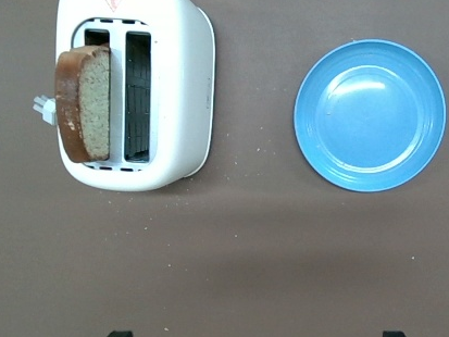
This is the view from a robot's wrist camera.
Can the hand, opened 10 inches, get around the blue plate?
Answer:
yes
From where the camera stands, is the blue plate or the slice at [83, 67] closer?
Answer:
slice
